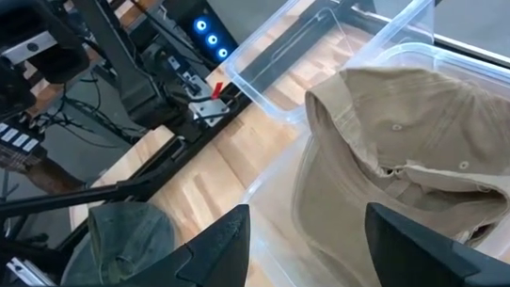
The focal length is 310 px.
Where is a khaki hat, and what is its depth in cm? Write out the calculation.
Location: (424, 147)
Edges: (303, 237), (486, 91)
Apparent size = √((486 − 303)² + (237 − 91)²) = 234 px
Actual size ≈ 21.6 cm
Depth = focal length × actual size / apparent size = 310 × 21.6 / 234 = 28.6 cm
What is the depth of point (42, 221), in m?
2.39
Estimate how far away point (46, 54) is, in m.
0.23
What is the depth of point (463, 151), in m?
0.28
